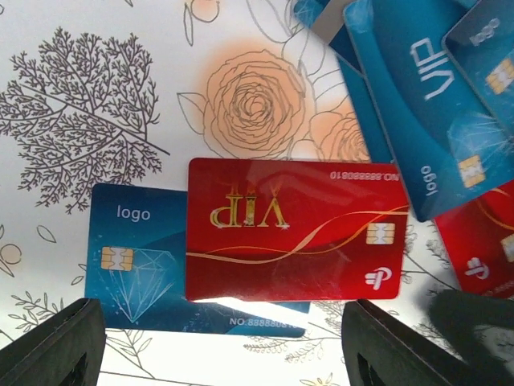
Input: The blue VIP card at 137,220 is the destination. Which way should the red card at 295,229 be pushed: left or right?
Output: left
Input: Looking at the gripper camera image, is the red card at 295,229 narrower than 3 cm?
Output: no
